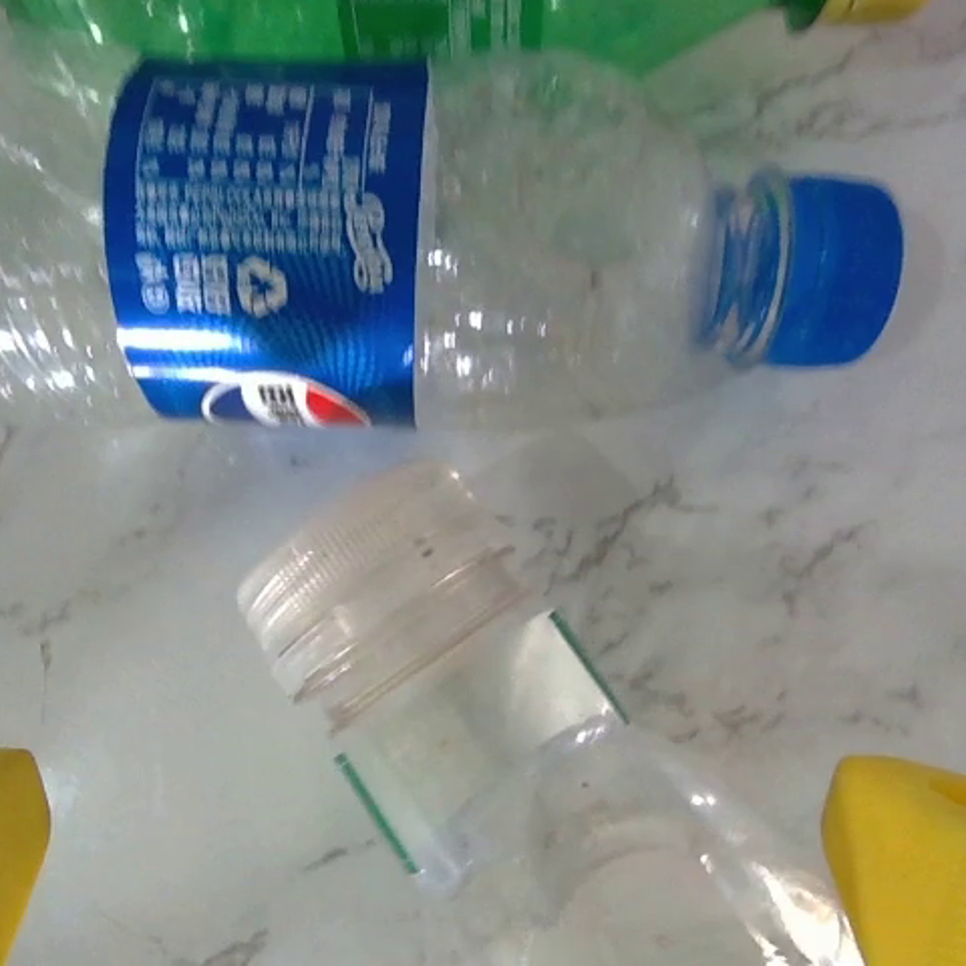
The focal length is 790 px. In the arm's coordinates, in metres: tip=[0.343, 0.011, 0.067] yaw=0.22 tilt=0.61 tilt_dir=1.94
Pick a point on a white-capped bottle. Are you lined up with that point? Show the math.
White-capped bottle: at (451, 685)
Where the gripper would land if lowered vertically: (451, 763)
Error right in the image: about -0.001 m
Error up in the image: about 0.011 m
Image right, in the arm's axes = (cos(yaw), sin(yaw)) = (cos(0.22), sin(0.22)) = (0.976, 0.218)
Image up, in the arm's axes = (-sin(yaw), cos(yaw)) = (-0.218, 0.976)
Move = error right * image right + error up * image up = -0.001 * (0.976, 0.218) + 0.011 * (-0.218, 0.976) = (-0.003, 0.011) m
Goal = tip + move = (0.343, 0.011) + (-0.003, 0.011) = (0.340, 0.022) m
Length of the move = sqrt((-0.003)^2 + 0.011^2) = 0.011 m
Lined up (within 0.02 m)? 0.011 < 0.02, so yes
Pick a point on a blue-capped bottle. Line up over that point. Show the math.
Blue-capped bottle: at (391, 262)
Where the gripper would land if lowered vertically: (451, 763)
Error right in the image: about -0.007 m
Error up in the image: about 0.067 m
Image right, in the arm's axes = (cos(yaw), sin(yaw)) = (cos(0.22), sin(0.22)) = (0.976, 0.218)
Image up, in the arm's axes = (-sin(yaw), cos(yaw)) = (-0.218, 0.976)
Move = error right * image right + error up * image up = -0.007 * (0.976, 0.218) + 0.067 * (-0.218, 0.976) = (-0.021, 0.064) m
Goal = tip + move = (0.343, 0.011) + (-0.021, 0.064) = (0.322, 0.075) m
Length of the move = sqrt((-0.021)^2 + 0.064^2) = 0.067 m
Lined up already (within 0.02 m)? 0.067 >= 0.02, so no
